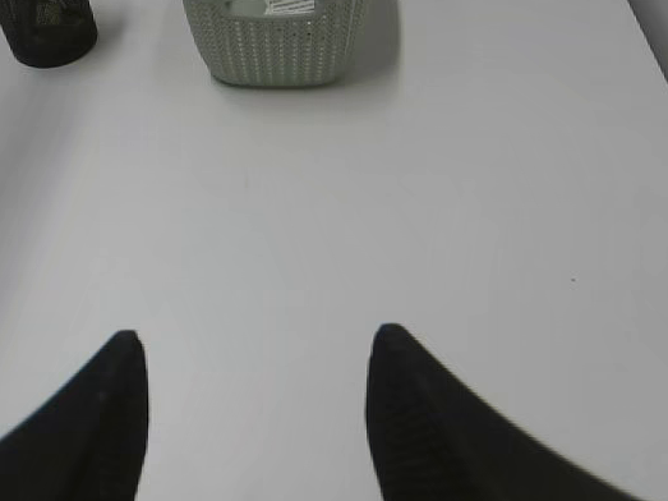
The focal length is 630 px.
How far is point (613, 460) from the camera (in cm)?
33.0
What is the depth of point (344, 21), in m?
0.469
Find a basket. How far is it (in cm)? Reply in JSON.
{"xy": [276, 33], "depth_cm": 46.9}
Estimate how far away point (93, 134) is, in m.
0.499
